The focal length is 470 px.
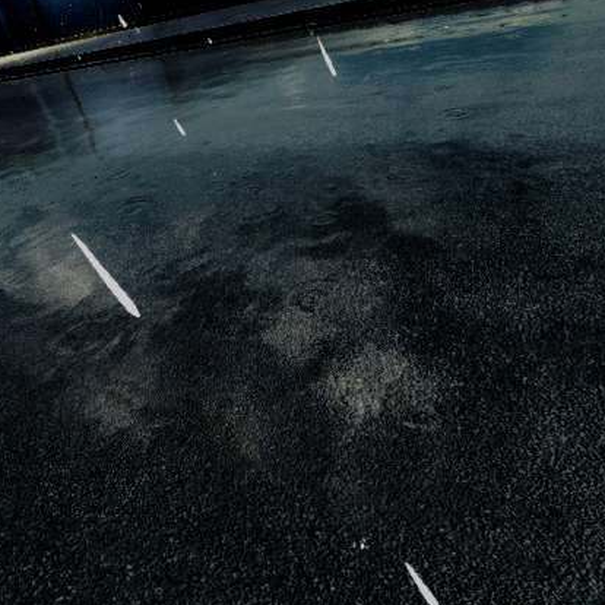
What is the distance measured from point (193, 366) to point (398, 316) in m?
0.85

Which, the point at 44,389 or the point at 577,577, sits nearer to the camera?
the point at 577,577

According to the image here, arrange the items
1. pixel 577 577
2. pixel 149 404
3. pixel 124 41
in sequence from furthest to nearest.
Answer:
1. pixel 124 41
2. pixel 149 404
3. pixel 577 577

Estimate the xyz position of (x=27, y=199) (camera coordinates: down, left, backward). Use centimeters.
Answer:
(-90, 247, -419)

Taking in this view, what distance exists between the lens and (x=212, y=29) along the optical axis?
11.3 m

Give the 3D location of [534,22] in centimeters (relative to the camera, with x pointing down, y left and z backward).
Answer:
(-319, -267, -616)

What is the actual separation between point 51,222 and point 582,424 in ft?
11.9

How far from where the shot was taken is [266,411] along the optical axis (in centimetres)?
158

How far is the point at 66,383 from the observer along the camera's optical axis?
6.18ft

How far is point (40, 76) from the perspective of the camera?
13.7m

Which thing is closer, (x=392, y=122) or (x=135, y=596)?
(x=135, y=596)

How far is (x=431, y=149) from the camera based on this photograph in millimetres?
3368

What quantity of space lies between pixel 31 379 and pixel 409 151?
2758mm

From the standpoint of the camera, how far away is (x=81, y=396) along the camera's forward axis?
1.80m

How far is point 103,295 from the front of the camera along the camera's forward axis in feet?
8.09

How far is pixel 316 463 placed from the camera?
1365 millimetres

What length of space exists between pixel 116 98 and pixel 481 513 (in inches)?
330

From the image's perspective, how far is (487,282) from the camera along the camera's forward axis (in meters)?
2.00

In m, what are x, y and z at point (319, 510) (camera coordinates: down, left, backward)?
(0.58, -0.05, -1.23)

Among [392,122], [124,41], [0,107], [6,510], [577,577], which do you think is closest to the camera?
[577,577]

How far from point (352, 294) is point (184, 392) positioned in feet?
2.77

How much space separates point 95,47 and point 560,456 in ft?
54.9

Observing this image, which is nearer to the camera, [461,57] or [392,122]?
[392,122]
